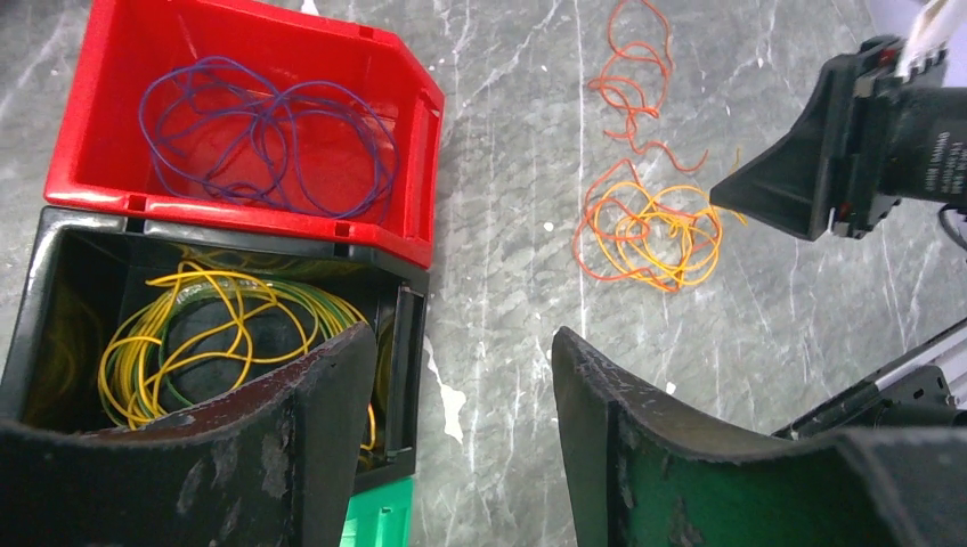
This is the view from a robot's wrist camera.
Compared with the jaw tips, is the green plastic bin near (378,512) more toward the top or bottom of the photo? Bottom.
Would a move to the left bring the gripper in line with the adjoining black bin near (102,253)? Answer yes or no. Yes.
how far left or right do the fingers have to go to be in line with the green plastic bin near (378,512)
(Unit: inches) 1.9 to the left
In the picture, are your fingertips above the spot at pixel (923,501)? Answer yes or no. Yes.
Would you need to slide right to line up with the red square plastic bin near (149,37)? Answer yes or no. No.
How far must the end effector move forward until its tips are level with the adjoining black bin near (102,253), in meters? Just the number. 0.077
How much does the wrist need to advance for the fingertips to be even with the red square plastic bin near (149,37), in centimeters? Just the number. 17.0
